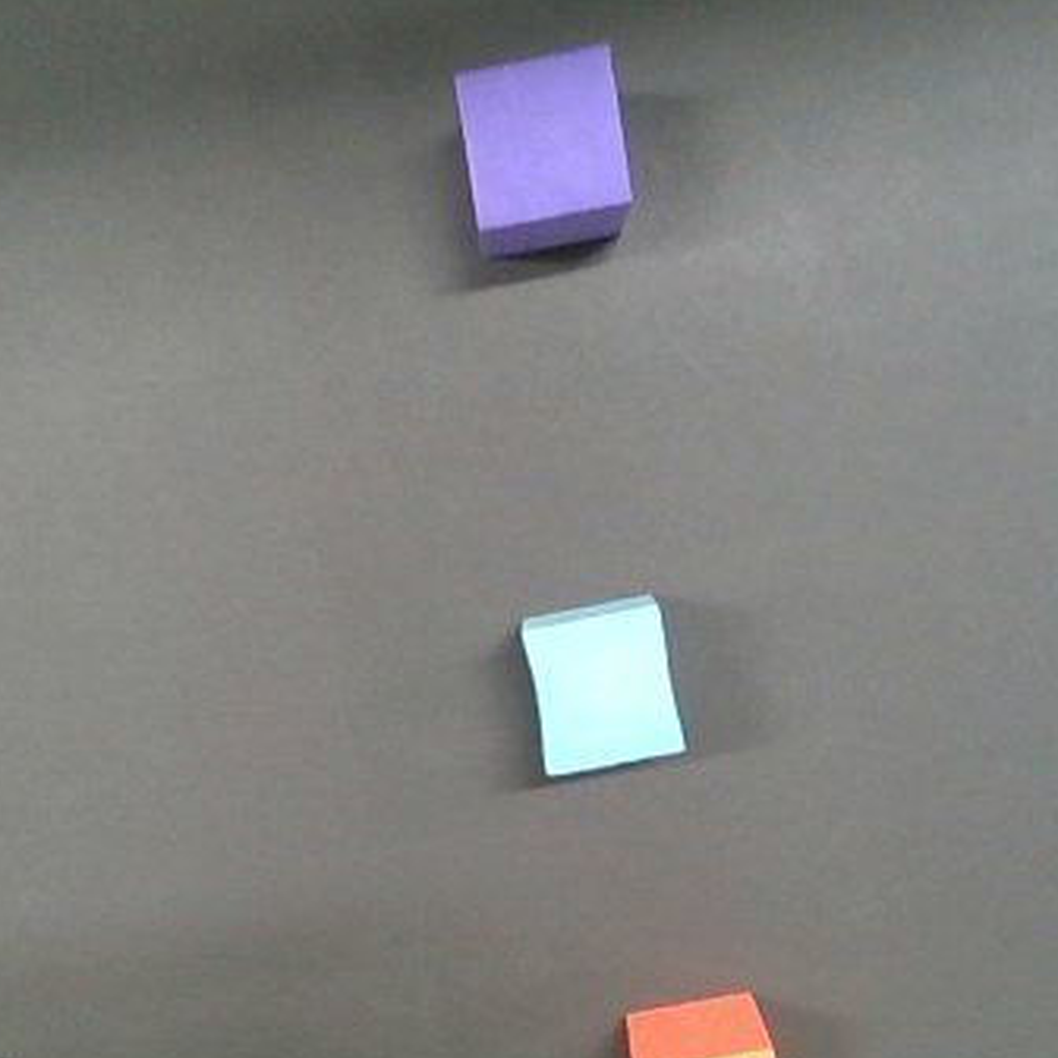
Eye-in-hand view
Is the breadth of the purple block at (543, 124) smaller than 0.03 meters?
nope
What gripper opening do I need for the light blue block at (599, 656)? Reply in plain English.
Something like 0.055 meters.
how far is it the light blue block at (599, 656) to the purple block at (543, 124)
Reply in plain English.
Estimated: 0.210 meters.
